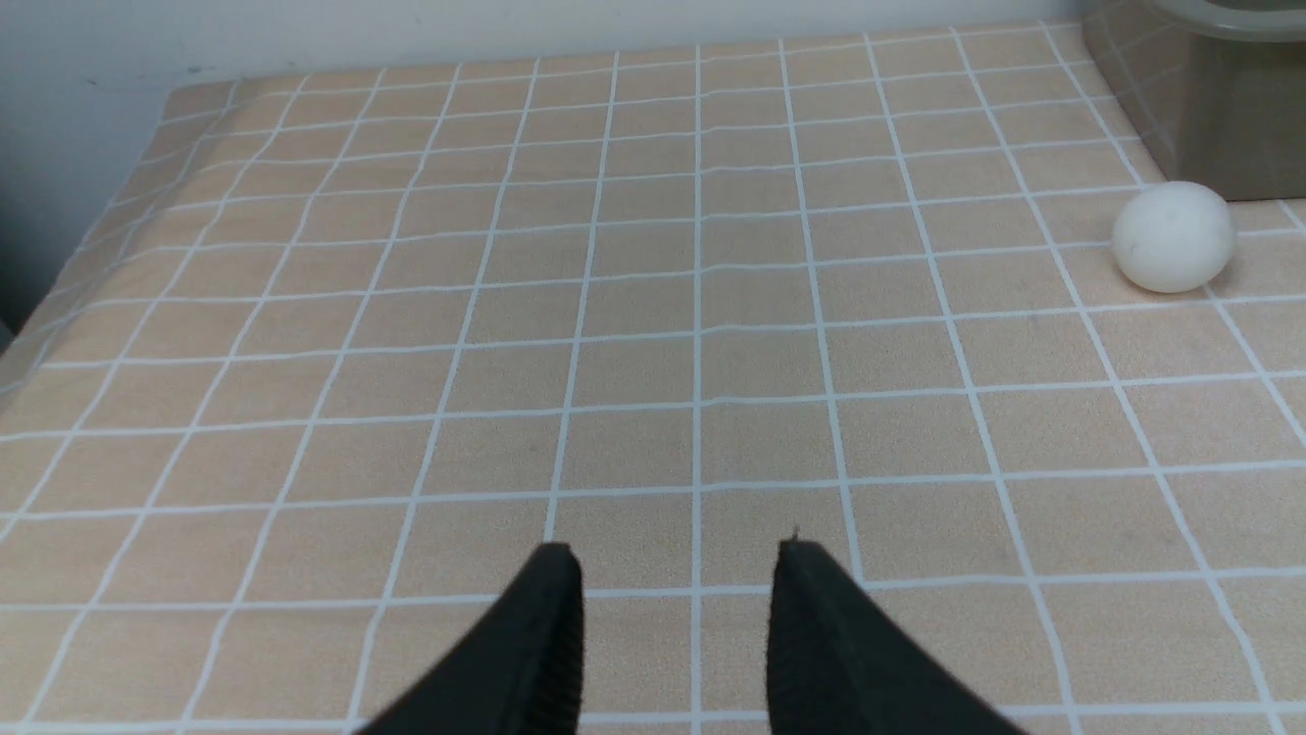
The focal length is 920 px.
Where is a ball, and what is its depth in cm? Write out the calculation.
Location: (1171, 236)
Edge pixels: (1158, 185), (1188, 289)
Apparent span = √((1188 - 1158)² + (289 - 185)²) = 108 px
Real span ≈ 3.9 cm
Distance from the camera = focal length × real span / apparent span = 920 × 3.9 / 108 = 33.2 cm
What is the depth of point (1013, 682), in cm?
24.4
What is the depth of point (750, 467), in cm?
30.7
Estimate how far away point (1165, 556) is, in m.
0.267
